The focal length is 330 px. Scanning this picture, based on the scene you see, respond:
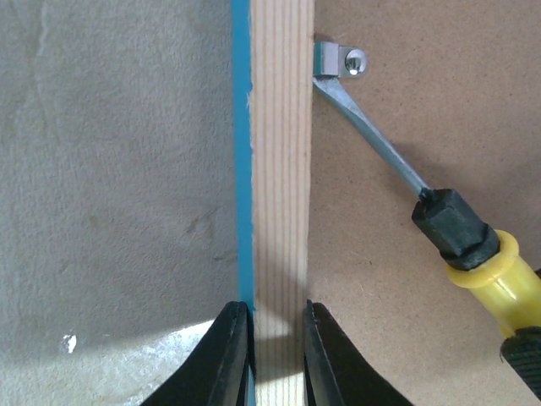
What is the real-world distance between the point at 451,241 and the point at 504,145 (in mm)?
56

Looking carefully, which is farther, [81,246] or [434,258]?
[434,258]

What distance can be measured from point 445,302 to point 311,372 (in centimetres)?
7.2

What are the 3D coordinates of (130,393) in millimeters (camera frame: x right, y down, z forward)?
(-43, 57, 99)

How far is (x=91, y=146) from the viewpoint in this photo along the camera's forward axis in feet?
0.268

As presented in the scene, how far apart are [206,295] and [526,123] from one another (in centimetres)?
12.3

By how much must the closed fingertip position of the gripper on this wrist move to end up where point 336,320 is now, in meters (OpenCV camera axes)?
(0.021, 0.005, 0.016)

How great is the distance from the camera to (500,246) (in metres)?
0.082

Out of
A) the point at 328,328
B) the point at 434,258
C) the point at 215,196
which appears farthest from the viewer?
the point at 434,258

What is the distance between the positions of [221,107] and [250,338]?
0.199 ft

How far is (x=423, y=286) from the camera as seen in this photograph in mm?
118

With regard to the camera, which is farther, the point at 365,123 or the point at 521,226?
the point at 521,226

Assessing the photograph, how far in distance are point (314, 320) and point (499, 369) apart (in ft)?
0.382

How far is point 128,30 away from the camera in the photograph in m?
0.078

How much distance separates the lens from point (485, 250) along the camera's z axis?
0.266 ft

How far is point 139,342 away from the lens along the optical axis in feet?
0.316

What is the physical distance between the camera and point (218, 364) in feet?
0.198

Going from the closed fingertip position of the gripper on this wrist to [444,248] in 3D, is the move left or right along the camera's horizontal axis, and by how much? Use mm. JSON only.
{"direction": "right", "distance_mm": 44}

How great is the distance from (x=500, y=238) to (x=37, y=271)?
0.119 m

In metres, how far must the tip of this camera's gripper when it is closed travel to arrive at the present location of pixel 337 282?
0.025

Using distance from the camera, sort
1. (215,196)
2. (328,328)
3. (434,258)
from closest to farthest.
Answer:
(328,328) < (215,196) < (434,258)

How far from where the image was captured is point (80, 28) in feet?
0.248

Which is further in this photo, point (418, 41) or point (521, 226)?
point (521, 226)

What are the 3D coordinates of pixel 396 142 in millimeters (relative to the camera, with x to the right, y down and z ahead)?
(39, -19, 101)

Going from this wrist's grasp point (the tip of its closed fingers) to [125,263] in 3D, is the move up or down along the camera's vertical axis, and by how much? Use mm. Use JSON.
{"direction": "up", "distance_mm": 18}

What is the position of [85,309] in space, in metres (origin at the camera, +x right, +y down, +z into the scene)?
(-0.051, 0.029, 0.090)

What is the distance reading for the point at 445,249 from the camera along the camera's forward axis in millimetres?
85
